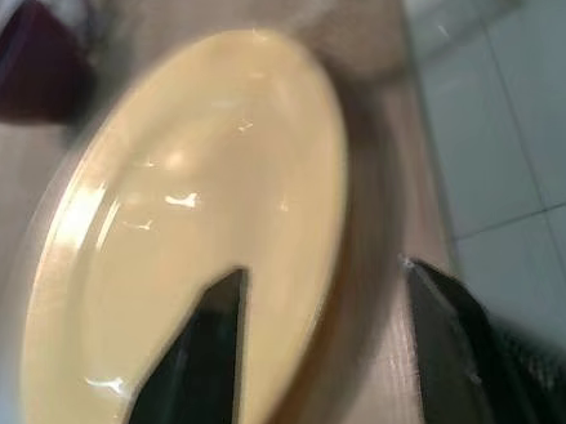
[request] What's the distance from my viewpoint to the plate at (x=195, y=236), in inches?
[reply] Estimated at 8.6 in.
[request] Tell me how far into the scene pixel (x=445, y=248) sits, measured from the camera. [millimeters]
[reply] Its depth is about 143 mm.
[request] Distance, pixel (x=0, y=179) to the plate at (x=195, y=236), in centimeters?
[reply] Somewhere around 28.9 cm.
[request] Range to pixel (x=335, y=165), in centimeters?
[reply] It's 17.1 cm away.
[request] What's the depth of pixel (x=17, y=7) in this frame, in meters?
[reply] Close to 0.376 m.
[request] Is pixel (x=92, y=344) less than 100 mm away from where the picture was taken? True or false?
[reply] false
